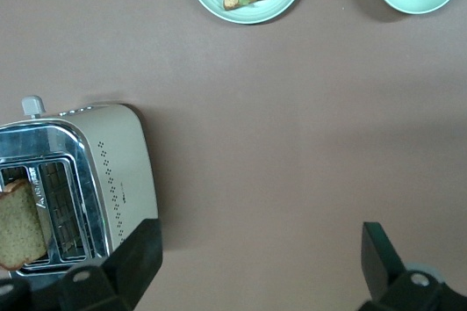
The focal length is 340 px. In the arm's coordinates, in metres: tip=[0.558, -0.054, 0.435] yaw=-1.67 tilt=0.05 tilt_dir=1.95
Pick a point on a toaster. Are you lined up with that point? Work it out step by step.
Toaster: pixel (82, 158)
Where the gripper would land: (288, 119)
Gap right in the picture ~ -0.263 m
Gap up in the picture ~ -0.023 m
Picture right, in the arm's axes = (cos(yaw), sin(yaw)) = (cos(-1.67), sin(-1.67)) = (-0.099, -0.995)
Picture up, in the arm's axes = (-sin(yaw), cos(yaw)) = (0.995, -0.099)
Move = gap right * picture right + gap up * picture up = -0.263 * (-0.099, -0.995) + (-0.023) * (0.995, -0.099) = (0.003, 0.264) m
New position = tip + move = (0.558, -0.054) + (0.003, 0.264) = (0.561, 0.210) m
Distance to move = sqrt(0.003**2 + 0.264**2) = 0.264 m
Lined up (within 0.02 m)? 0.264 >= 0.02, so no
